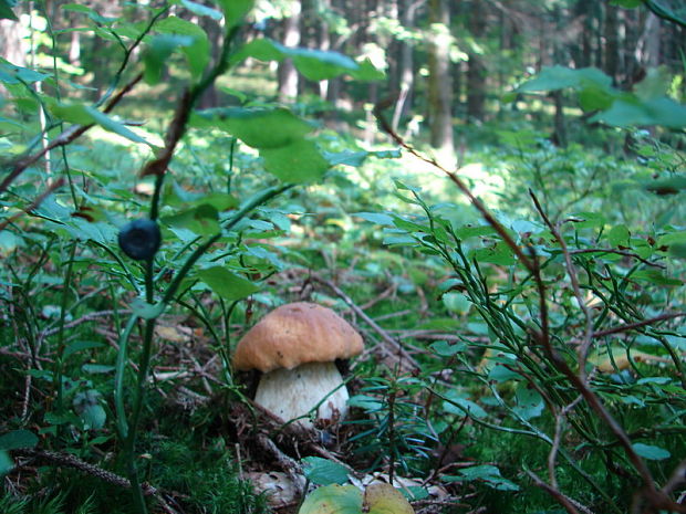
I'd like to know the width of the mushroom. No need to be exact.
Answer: It measures about 0.08 m.
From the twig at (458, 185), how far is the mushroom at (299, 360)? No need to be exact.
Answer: I'd say 0.21 m.
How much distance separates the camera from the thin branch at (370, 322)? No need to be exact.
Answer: Depth: 0.50 m.
